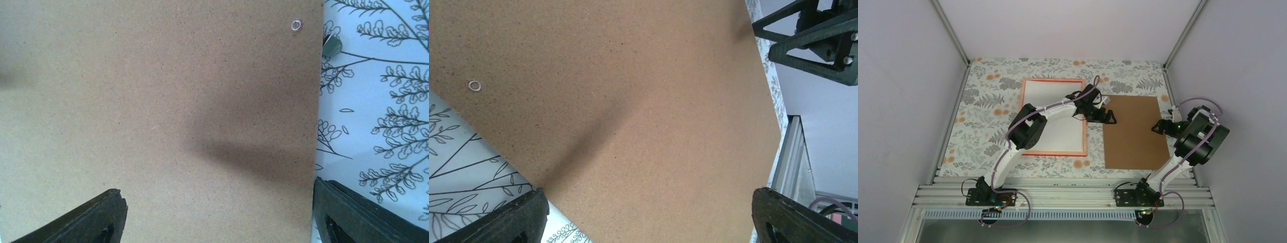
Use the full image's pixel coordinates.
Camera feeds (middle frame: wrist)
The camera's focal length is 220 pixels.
camera view, up or down, to get the fingers pointed at the board at (631, 101)
=> up
How far do I need to slide sideways to line up with the board at (631, 101)?
=> 0.011 metres left
how far forward along the tool axis is the board at (631, 101) relative to the finger tips
=> 0.060 metres
